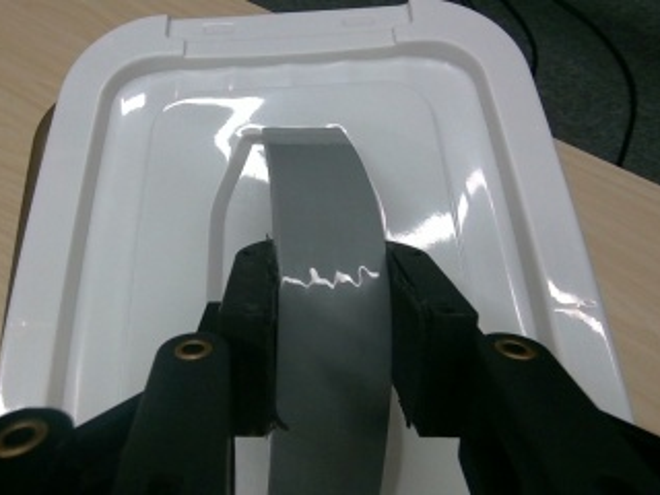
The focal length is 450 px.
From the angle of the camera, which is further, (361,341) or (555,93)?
(555,93)

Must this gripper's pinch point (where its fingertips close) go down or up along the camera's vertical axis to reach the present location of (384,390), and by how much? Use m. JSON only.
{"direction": "down", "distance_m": 0.021}

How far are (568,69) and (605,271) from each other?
1065 mm

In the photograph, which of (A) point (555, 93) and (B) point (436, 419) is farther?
(A) point (555, 93)

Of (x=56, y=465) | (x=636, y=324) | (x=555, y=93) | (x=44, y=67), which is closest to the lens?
(x=56, y=465)

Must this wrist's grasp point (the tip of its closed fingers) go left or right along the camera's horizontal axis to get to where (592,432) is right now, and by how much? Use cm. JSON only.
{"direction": "right", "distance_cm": 3.3}

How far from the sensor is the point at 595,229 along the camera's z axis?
1.182 ft

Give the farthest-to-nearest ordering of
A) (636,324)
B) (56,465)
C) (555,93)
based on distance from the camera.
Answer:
(555,93) > (636,324) > (56,465)

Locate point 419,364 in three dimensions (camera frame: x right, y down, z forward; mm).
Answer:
(15, 20, 77)

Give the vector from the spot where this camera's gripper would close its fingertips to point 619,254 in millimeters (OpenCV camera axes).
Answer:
(217, -1, 242)

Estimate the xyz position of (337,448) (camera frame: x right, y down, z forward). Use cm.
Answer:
(0.1, 3.8, 8.5)

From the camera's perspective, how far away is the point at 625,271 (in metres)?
0.350

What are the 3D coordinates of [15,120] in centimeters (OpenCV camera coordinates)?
(-27.2, -11.0, 36.2)

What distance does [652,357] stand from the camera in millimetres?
326

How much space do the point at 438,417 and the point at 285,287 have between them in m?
0.036

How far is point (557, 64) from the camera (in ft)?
3.976

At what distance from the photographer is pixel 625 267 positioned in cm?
35.1

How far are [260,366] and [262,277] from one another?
0.72 inches

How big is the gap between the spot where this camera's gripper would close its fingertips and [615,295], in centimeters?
31.0

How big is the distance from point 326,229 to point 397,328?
0.082 ft

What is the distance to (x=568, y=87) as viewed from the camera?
118.7 centimetres

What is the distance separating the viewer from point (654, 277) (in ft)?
1.147

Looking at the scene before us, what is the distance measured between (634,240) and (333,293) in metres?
0.354

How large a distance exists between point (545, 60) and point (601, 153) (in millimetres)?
291

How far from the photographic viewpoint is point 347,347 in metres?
0.087

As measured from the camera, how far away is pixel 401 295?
0.279ft

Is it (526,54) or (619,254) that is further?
(526,54)
